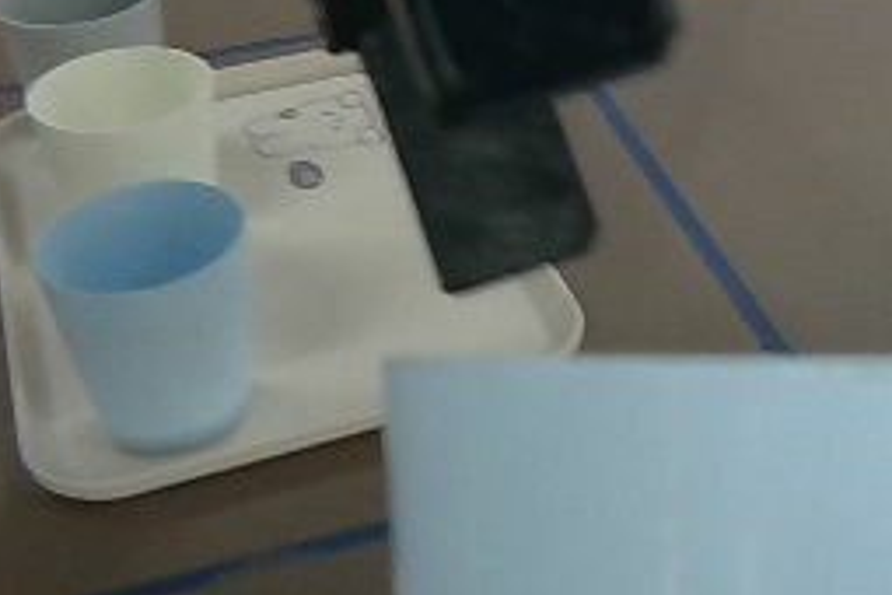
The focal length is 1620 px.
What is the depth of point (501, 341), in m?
0.67
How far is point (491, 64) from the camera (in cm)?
17.1
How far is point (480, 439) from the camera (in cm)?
11.7
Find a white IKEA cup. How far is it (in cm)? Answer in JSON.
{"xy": [124, 113], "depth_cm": 71.4}
